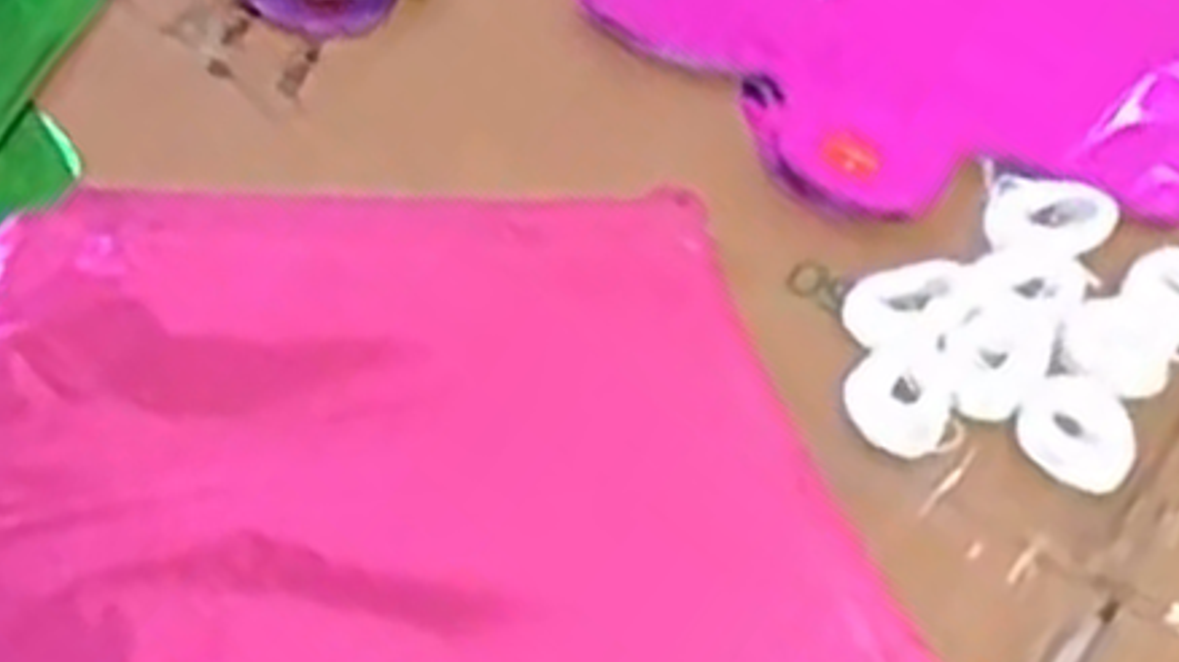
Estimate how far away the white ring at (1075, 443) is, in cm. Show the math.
Endpoints: (1013, 435), (1135, 435)
True span ≈ 2.7 cm
Span in pixels = 1135 − 1013 = 122 px
Focal length ≈ 2000 px
Depth = focal length × true span / span in pixels = 2000 × 2.7 / 122 = 44.3 cm
